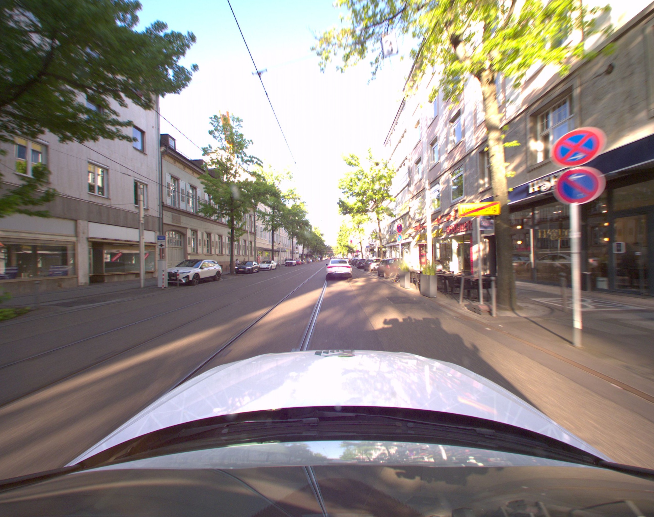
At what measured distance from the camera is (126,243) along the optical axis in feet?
56.5

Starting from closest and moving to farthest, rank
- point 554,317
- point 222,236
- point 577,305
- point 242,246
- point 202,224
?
point 554,317
point 577,305
point 202,224
point 222,236
point 242,246

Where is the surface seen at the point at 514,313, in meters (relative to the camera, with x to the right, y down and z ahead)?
(4.64, 1.43, 6.21)

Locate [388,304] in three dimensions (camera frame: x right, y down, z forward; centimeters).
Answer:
(186, 153, 803)

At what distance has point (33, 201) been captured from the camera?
8.43 metres

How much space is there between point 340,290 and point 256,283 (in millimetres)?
6422

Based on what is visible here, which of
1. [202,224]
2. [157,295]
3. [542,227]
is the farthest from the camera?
[202,224]

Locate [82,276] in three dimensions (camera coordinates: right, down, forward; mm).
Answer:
(-14301, 1120, 14033)

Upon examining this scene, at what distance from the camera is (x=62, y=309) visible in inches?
317

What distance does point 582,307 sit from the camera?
6177 millimetres

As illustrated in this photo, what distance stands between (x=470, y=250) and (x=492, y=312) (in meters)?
10.5

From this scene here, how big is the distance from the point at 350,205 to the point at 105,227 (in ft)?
59.7

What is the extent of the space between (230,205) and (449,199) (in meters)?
19.6

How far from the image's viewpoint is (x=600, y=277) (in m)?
8.45

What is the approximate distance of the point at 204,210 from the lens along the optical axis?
2305 centimetres

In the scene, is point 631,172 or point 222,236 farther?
point 222,236

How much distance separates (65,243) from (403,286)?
1821 cm

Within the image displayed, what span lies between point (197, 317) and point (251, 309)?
1.41 m

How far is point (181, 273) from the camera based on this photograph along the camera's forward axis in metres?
15.5

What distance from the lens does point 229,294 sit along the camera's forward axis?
10523mm

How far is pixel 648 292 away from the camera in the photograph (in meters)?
7.89

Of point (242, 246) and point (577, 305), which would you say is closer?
point (577, 305)

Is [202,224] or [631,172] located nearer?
[631,172]
